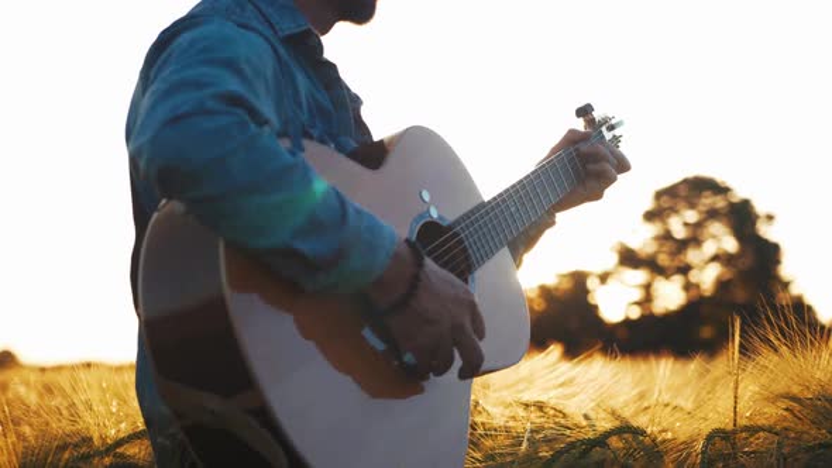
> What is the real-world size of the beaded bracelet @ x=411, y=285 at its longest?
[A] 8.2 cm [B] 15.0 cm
A
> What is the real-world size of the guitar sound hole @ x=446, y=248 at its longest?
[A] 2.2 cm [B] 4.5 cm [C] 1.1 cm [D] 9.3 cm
D
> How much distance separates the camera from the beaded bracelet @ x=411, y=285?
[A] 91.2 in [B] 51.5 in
B
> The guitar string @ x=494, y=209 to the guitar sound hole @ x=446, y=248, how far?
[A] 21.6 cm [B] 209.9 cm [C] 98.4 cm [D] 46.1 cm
A
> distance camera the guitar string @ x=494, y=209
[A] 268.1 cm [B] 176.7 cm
B
